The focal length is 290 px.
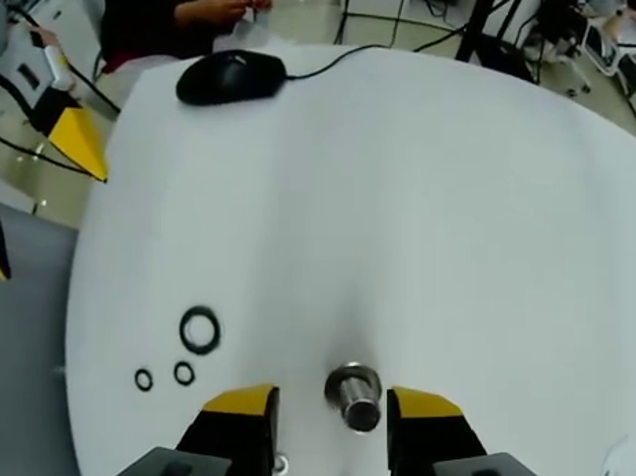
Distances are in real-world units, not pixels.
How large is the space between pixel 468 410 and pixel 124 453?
0.29 metres

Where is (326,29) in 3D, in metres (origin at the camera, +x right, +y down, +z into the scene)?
(0.046, -1.182, 1.341)

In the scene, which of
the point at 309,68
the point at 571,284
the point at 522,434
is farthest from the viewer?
the point at 309,68

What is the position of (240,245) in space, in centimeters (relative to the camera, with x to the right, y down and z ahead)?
(-5.7, 0.5, 20.8)

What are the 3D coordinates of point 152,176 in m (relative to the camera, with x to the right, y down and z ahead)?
(-0.150, -0.059, 0.232)

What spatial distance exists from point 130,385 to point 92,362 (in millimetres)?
49

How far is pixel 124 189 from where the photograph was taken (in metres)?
0.23

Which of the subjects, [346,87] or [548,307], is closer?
[548,307]

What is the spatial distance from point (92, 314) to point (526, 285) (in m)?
0.37

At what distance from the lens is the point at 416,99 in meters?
0.24

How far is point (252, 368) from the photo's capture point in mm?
182

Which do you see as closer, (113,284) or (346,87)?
(113,284)

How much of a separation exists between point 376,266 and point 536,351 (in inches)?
6.08

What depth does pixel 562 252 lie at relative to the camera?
0.20 m

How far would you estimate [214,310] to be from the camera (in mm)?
195

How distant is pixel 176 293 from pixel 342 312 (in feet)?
0.41

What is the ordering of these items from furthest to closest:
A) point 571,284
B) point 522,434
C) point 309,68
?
point 309,68 > point 571,284 > point 522,434

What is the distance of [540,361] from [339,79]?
1.018 feet

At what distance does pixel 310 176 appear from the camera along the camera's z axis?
0.22 m

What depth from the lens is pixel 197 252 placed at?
208 mm

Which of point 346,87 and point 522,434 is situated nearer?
point 522,434

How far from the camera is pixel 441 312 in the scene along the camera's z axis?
0.19 meters

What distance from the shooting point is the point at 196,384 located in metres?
0.18
